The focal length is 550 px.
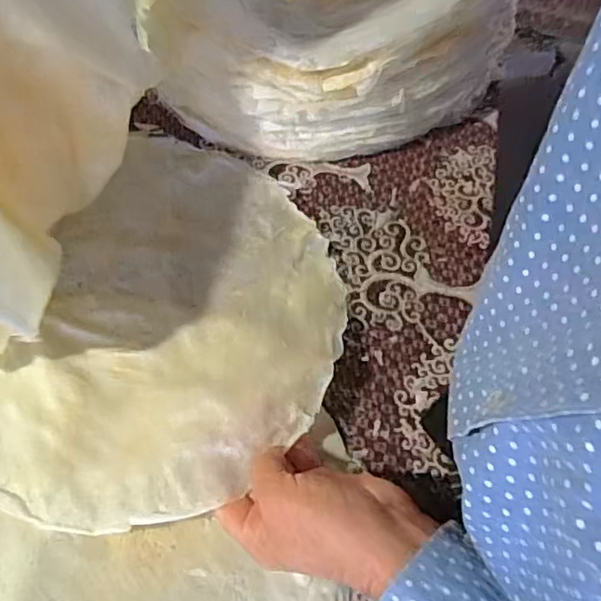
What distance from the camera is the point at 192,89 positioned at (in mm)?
492

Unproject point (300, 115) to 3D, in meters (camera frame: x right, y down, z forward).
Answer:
(-0.002, -0.160, 0.479)

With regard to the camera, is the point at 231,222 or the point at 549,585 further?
the point at 231,222

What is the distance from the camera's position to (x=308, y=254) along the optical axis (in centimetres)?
46.8

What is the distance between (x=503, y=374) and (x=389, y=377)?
0.572 ft

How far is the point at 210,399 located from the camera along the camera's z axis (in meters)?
0.383

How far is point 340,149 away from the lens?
50.9cm

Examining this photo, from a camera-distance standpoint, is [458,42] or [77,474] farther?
[458,42]

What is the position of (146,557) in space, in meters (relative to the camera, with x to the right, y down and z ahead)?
(-0.100, 0.164, 0.350)

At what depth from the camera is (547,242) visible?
250 millimetres

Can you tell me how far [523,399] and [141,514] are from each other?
0.231m

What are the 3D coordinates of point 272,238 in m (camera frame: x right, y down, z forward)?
(-0.026, -0.053, 0.471)

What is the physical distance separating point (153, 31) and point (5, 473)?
391 millimetres

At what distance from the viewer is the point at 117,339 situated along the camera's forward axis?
1.363 feet

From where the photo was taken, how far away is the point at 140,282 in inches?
17.31

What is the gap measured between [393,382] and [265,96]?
0.258 m

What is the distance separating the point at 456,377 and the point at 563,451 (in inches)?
3.57

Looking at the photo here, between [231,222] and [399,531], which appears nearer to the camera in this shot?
[399,531]

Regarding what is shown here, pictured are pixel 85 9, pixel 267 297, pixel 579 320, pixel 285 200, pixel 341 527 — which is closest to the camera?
pixel 579 320

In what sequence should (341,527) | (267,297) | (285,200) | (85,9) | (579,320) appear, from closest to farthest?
(579,320)
(341,527)
(85,9)
(267,297)
(285,200)

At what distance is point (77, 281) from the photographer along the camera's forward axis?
436mm

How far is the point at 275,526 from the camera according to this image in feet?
1.020

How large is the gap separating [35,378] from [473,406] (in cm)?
29.9
